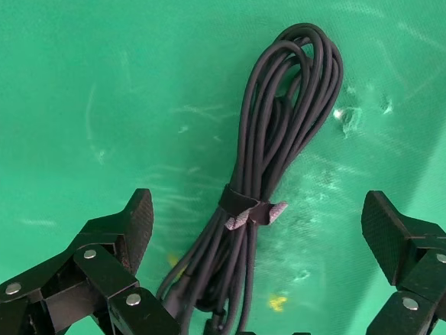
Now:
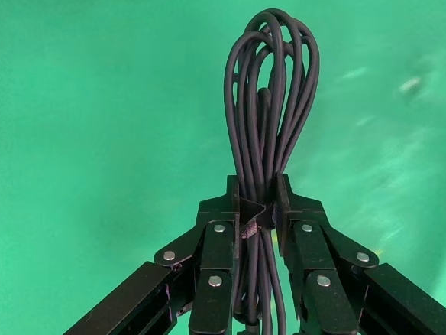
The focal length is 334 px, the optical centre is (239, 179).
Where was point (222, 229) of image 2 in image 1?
on the gripper
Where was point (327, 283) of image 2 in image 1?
on the gripper
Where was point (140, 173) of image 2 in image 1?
out of view
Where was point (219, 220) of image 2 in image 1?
on the gripper
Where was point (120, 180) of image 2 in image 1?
out of view
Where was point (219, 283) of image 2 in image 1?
on the gripper
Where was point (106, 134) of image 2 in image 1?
out of view
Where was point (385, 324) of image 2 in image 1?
on the gripper
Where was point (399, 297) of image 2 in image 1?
on the gripper
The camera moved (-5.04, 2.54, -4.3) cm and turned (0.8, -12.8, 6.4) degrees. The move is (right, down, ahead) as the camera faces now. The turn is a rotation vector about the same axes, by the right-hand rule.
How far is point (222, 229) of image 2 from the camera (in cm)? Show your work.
Match in image 1: it moves with the camera, so can't triangulate
Depth ≈ 12.3 cm
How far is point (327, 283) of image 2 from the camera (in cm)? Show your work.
Match in image 1: it moves with the camera, so can't triangulate
Depth ≈ 9.5 cm
